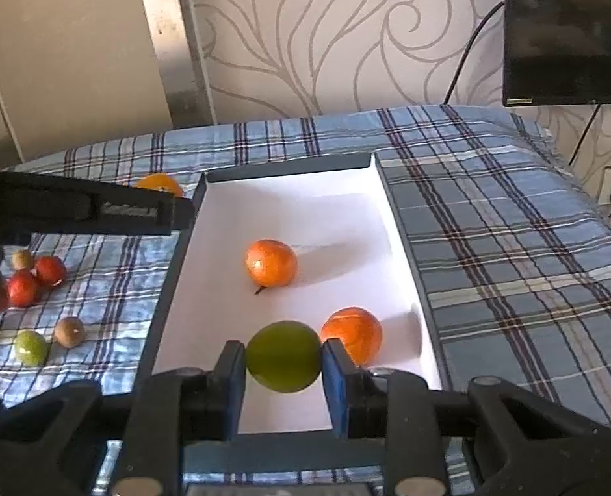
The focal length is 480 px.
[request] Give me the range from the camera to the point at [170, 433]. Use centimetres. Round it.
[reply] 7
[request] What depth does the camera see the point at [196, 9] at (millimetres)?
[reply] 638
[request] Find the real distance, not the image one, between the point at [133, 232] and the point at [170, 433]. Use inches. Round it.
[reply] 5
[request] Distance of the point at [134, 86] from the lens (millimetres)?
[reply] 654
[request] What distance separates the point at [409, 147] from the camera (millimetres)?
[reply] 545
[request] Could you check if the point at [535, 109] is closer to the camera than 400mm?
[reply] No
